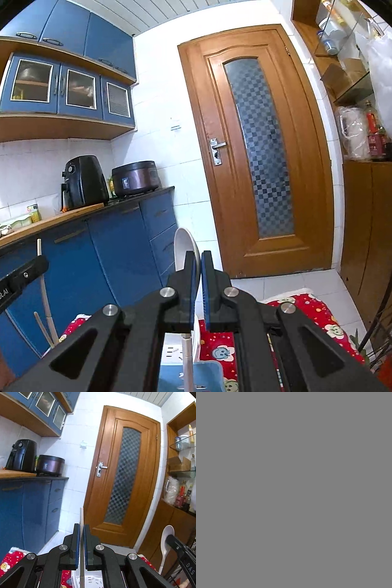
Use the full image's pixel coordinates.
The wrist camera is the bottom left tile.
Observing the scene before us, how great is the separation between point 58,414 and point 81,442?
0.475 metres

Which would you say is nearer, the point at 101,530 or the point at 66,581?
the point at 66,581

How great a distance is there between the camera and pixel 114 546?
131.6cm

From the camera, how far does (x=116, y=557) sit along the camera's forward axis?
6.8 cm

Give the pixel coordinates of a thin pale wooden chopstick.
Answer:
(81,519)

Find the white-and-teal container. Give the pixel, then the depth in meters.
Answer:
[91,587], 0.206 meters

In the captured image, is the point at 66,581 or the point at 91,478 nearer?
the point at 66,581

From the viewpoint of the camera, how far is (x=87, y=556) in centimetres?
6.7

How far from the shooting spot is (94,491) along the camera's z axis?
127.6cm

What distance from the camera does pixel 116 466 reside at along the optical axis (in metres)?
1.243

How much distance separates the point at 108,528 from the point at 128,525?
27.4cm

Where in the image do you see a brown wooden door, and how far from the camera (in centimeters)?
(120, 471), 125.5 centimeters

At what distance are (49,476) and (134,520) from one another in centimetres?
115.0

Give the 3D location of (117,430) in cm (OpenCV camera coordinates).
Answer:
(27.2, -77.6, 119.0)

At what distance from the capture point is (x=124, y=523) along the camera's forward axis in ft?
4.321

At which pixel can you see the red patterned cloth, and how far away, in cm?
(5, 566), 15.3 cm

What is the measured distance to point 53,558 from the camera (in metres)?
0.055

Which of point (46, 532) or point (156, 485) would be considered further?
point (156, 485)

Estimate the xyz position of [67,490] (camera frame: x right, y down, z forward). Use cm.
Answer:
(-38.2, 0.4, 131.0)

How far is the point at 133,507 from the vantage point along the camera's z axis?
1295 mm

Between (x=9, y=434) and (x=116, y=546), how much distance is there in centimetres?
191.1
